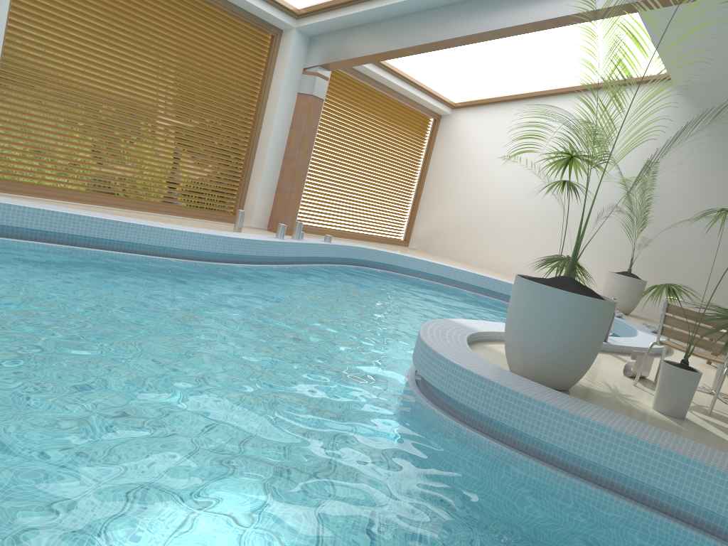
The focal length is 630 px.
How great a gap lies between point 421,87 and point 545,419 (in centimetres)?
1005

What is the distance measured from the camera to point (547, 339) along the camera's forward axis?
12.8ft

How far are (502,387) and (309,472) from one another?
1.35 m

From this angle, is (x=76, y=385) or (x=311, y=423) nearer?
(x=76, y=385)

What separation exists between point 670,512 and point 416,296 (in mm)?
5649

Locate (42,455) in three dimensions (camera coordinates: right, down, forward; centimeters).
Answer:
(-115, 65, 226)

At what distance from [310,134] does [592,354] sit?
6.82 metres

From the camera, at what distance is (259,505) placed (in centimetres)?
229

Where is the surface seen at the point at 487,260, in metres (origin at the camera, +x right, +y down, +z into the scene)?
(2.59, -0.26, 13.25)

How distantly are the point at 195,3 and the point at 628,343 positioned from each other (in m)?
6.88

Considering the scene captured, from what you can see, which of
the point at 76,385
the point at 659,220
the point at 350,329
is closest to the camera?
the point at 76,385

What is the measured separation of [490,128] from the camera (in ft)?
43.6

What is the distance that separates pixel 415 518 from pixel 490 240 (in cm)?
1115

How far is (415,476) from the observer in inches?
113

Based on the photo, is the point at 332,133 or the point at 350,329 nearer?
the point at 350,329

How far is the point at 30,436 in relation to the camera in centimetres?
238

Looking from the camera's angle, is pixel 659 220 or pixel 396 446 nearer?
pixel 396 446

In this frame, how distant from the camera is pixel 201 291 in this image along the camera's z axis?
560 centimetres

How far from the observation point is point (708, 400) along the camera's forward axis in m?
4.97

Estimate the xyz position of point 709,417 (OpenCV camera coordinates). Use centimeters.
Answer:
(239, 100, 436)

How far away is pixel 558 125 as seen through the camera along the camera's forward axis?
12.5m

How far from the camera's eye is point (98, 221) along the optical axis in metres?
6.23

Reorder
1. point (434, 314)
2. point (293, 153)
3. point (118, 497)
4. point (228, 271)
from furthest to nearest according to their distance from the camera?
1. point (293, 153)
2. point (434, 314)
3. point (228, 271)
4. point (118, 497)
